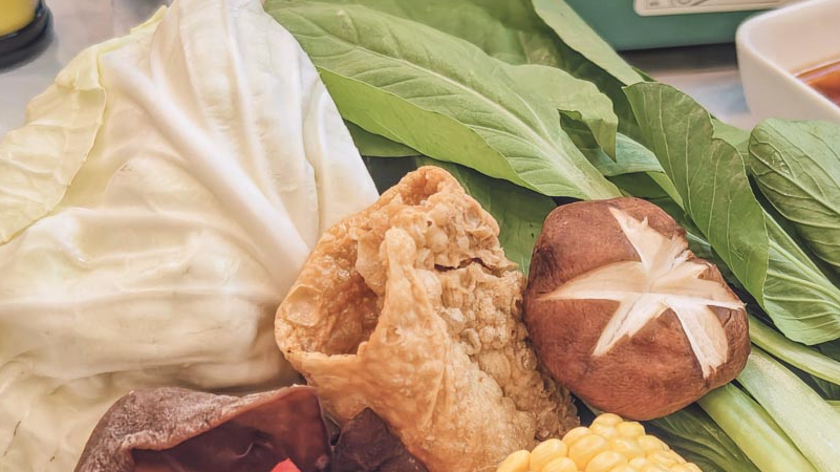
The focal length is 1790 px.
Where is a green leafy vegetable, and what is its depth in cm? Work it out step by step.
Pixel: (437, 97)
Edge pixels: (272, 5), (617, 194)
Apparent span = √((617 - 272)² + (194 - 5)²) = 393 px
Physical span ≈ 9.4 cm
Depth = focal length × physical span / apparent span = 1790 × 9.4 / 393 = 42.8 cm
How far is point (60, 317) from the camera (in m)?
0.374
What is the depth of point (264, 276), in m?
0.389
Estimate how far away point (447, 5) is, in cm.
49.5
